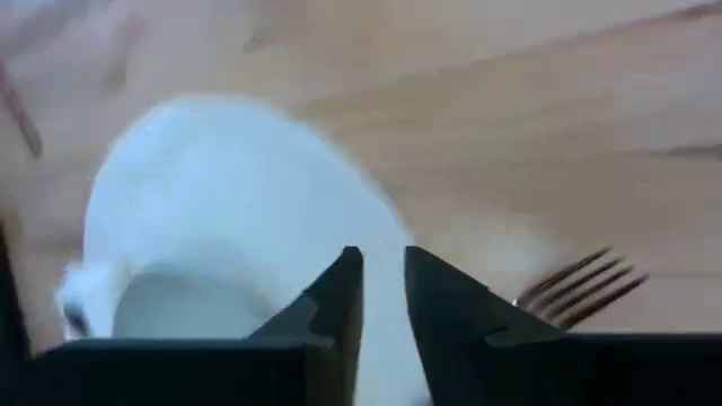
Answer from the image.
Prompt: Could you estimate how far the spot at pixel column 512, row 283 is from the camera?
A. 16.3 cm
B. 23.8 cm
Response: A.

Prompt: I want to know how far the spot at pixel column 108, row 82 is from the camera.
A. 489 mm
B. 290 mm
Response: B.

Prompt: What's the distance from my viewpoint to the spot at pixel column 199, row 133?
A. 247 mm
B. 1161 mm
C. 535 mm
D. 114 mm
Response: A.

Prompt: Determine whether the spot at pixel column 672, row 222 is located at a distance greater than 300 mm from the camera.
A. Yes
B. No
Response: B.

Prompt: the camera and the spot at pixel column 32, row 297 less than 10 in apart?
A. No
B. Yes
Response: A.

